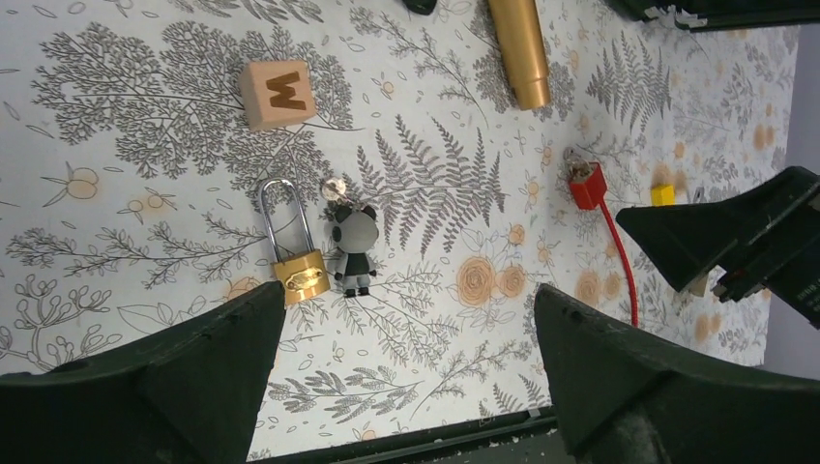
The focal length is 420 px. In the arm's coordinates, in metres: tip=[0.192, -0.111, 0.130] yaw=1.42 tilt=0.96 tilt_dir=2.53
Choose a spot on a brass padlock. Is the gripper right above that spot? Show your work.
Brass padlock: pixel (300, 271)
Spot straight below the gripper: (305, 259)
Offset right in the image ~ -0.003 m
Offset up in the image ~ -0.007 m
Image right, in the arm's axes = (cos(yaw), sin(yaw)) = (cos(1.42), sin(1.42)) = (0.150, 0.989)
Image up, in the arm's axes = (-sin(yaw), cos(yaw)) = (-0.989, 0.150)
Move = offset right * image right + offset up * image up = -0.003 * (0.150, 0.989) + (-0.007) * (-0.989, 0.150) = (0.006, -0.004) m
Target = tip + move = (0.192, -0.111) + (0.006, -0.004) = (0.198, -0.115) m
Distance to move = sqrt(0.006**2 + (-0.004)**2) = 0.007 m
Lined up (within 0.02 m)? 0.007 < 0.02, so yes
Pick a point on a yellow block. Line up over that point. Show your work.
Yellow block: pixel (664, 190)
Spot straight below the gripper: (305, 259)
Offset right in the image ~ 0.402 m
Offset up in the image ~ 0.054 m
Image right, in the arm's axes = (cos(yaw), sin(yaw)) = (cos(1.42), sin(1.42)) = (0.150, 0.989)
Image up, in the arm's axes = (-sin(yaw), cos(yaw)) = (-0.989, 0.150)
Move = offset right * image right + offset up * image up = 0.402 * (0.150, 0.989) + 0.054 * (-0.989, 0.150) = (0.007, 0.406) m
Target = tip + move = (0.192, -0.111) + (0.007, 0.406) = (0.199, 0.295) m
Distance to move = sqrt(0.007**2 + 0.406**2) = 0.406 m
Lined up to begin with (within 0.02 m)? 0.406 >= 0.02, so no
